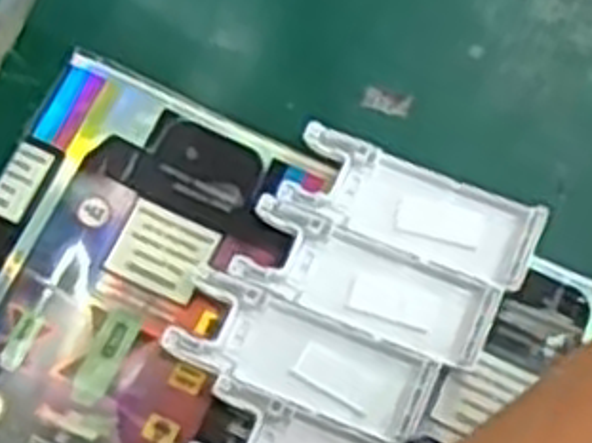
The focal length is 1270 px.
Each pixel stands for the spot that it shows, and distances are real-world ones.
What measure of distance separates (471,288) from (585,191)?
0.071 m

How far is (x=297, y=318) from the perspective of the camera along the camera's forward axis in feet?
1.711

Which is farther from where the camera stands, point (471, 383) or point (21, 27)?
point (21, 27)

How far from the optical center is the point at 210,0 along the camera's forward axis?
22.90 inches

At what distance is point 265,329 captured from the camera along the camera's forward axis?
20.42 inches

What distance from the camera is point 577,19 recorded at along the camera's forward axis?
0.587 metres

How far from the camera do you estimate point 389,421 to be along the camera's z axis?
50.5cm

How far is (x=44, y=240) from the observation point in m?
0.528

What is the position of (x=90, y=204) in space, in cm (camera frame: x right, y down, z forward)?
(-8.8, -0.7, 53.8)

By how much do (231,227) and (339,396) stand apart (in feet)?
0.286

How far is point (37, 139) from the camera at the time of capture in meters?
0.546

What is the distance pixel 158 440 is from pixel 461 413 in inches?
4.77

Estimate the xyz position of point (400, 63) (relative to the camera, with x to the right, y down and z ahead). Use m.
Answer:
(0.046, -0.070, 0.574)

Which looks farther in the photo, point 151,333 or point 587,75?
point 587,75

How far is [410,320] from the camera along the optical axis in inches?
20.58

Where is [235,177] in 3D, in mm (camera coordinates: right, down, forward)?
(-26, -19, 549)

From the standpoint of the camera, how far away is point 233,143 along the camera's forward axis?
0.555 meters

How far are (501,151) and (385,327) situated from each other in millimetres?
101

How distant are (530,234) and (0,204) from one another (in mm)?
222

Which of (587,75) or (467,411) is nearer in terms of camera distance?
(467,411)

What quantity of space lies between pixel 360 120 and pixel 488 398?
5.29 inches
